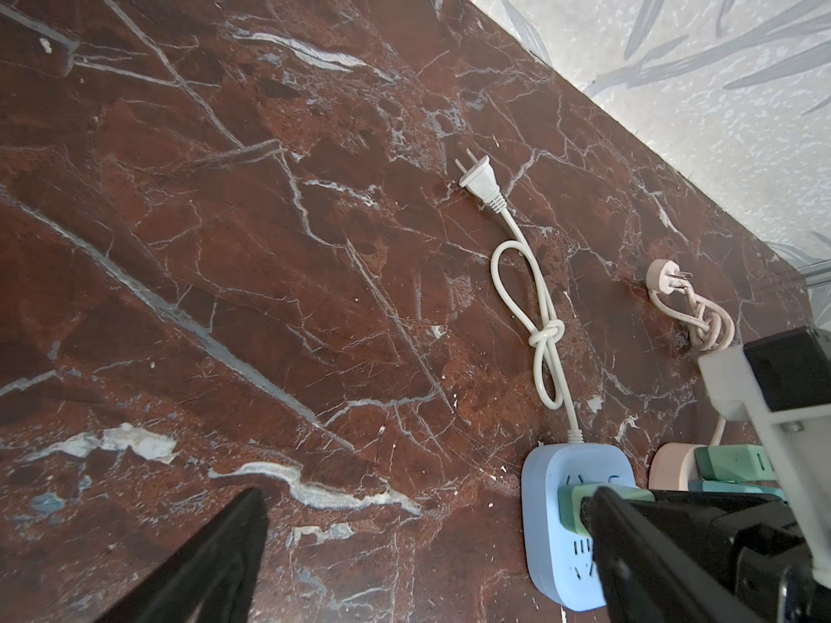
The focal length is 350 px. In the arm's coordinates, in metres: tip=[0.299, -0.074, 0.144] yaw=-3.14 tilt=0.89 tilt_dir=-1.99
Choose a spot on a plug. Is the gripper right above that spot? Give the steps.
Plug: at (478, 180)
Where the gripper would land: (320, 471)
Offset right in the image ~ 0.109 m
Offset up in the image ~ 0.216 m
Image right, in the arm's axes = (cos(yaw), sin(yaw)) = (cos(-3.14), sin(-3.14)) = (-1.000, -0.002)
Image up, in the arm's axes = (-sin(yaw), cos(yaw)) = (0.002, -1.000)
Move = offset right * image right + offset up * image up = 0.109 * (-1.000, -0.002) + 0.216 * (0.002, -1.000) = (-0.109, -0.216) m
Goal = tip + move = (0.299, -0.074) + (-0.109, -0.216) = (0.190, -0.290) m
Distance to move = sqrt((-0.109)**2 + (-0.216)**2) = 0.242 m
Lined up (within 0.02 m)? 0.242 >= 0.02, so no
